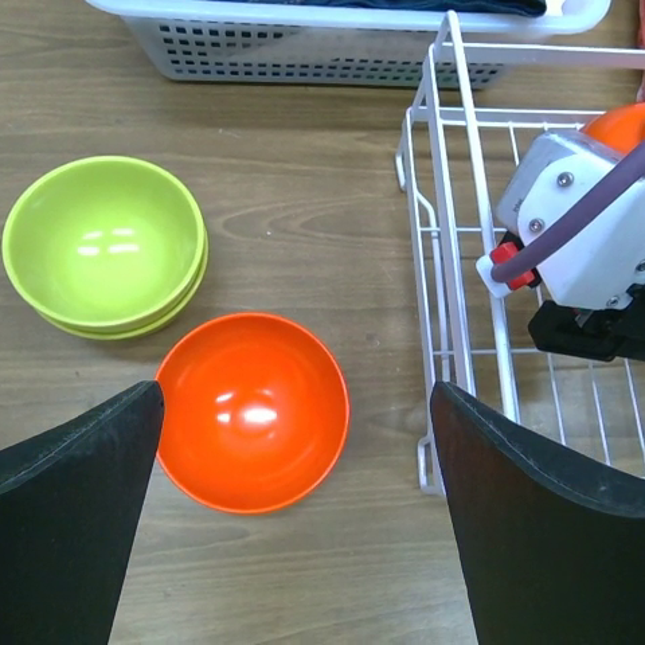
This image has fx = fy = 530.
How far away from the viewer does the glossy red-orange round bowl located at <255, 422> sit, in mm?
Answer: 323 millimeters
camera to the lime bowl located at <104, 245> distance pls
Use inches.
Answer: 13 inches
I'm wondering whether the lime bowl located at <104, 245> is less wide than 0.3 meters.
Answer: yep
